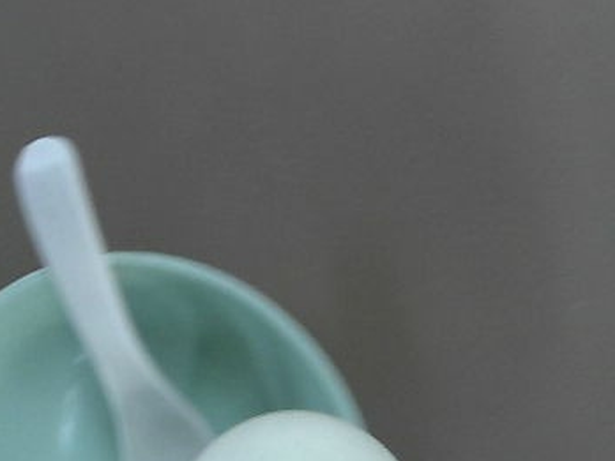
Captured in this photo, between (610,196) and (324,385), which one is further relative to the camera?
(610,196)

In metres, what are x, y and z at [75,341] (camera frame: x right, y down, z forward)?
(-0.075, 0.036, 0.261)

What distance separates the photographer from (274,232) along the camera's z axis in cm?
27.4

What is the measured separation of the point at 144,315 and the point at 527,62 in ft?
0.481

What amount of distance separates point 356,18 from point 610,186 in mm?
97

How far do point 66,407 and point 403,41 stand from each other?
0.165 m

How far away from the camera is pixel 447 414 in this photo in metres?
0.266

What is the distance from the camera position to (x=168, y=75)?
280 mm

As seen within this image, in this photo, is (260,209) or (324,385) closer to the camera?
(324,385)

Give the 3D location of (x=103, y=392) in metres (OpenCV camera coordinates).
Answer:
(-0.067, 0.054, 0.267)

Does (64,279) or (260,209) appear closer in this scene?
(64,279)

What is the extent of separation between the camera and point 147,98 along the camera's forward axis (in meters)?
0.281

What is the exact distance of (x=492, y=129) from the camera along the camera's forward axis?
26.8cm

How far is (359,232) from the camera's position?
27.1cm

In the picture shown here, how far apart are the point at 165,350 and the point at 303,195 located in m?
0.068

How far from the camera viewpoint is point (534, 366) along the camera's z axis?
0.867ft

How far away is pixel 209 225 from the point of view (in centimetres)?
27.6

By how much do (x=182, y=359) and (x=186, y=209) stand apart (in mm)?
51

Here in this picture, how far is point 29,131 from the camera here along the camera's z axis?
0.285 metres

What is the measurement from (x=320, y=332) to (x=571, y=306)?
7.8cm

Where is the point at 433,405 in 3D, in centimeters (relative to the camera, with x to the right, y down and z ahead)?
(3.9, 5.5, 26.7)
